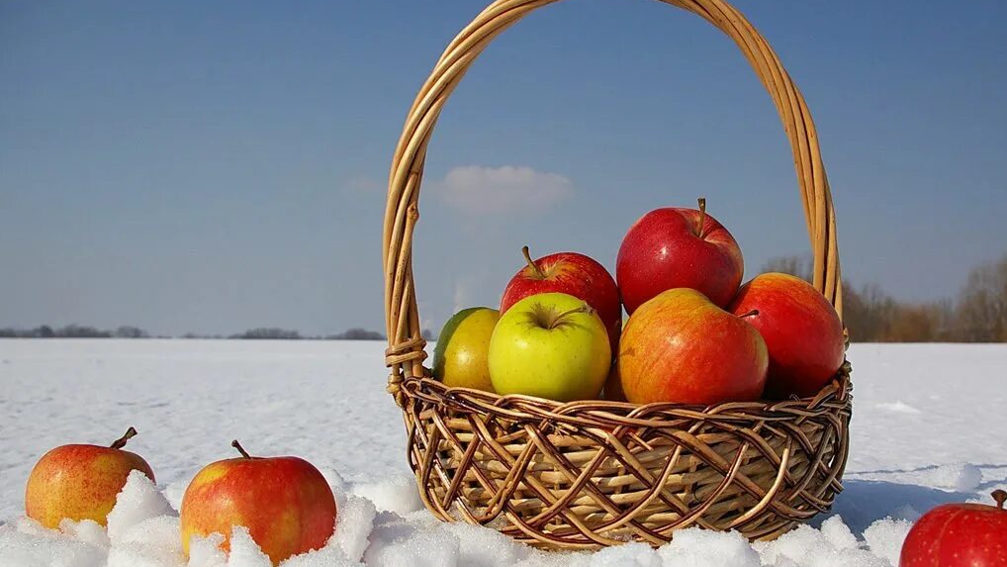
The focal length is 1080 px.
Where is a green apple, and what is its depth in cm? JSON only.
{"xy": [550, 349], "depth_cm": 59.2}
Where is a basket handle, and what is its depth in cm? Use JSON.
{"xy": [501, 21], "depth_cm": 66.2}
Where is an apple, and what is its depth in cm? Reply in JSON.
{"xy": [993, 562], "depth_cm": 46.3}
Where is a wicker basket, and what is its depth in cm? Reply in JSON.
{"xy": [611, 440], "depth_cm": 54.9}
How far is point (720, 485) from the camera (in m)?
0.57
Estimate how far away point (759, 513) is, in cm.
58.1
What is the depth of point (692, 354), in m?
0.57
